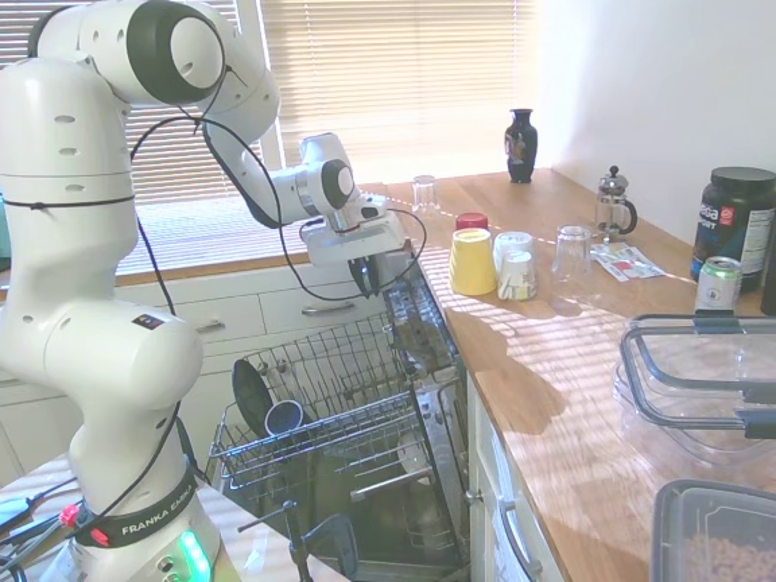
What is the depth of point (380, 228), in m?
1.04
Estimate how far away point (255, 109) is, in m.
0.70
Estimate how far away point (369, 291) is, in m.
1.11
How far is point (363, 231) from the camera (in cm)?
104.3
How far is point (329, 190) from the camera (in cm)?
88.8
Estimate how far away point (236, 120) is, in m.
0.71
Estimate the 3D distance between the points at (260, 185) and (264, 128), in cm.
17.6
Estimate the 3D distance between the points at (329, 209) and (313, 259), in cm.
19.8
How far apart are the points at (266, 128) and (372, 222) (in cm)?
32.3
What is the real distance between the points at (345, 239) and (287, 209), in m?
0.17
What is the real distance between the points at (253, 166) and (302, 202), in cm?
9.8
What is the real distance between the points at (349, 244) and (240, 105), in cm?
41.4
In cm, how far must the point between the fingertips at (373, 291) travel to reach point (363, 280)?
3.8
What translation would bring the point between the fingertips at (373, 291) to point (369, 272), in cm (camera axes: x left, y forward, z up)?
0.5, -3.2, 4.1
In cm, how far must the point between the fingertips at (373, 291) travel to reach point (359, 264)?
7.4
